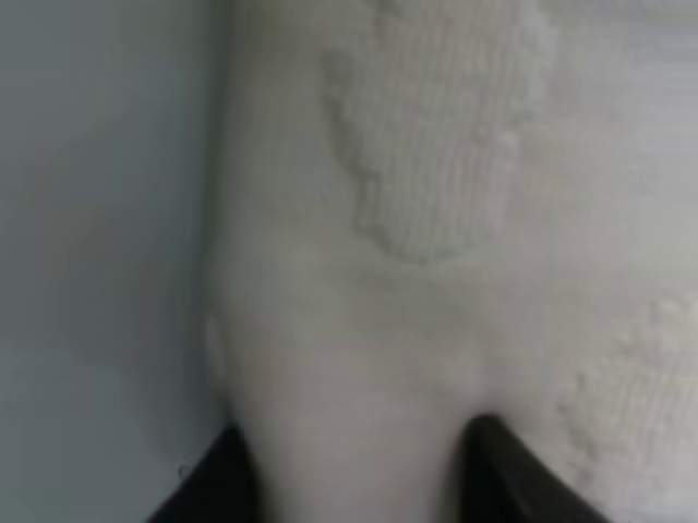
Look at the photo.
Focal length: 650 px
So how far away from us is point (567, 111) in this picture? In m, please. 0.100 m
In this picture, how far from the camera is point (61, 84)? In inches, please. 3.8 in
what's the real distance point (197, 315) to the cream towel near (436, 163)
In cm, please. 4.6 cm
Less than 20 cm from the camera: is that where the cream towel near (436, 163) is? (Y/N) Y
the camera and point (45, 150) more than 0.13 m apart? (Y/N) N
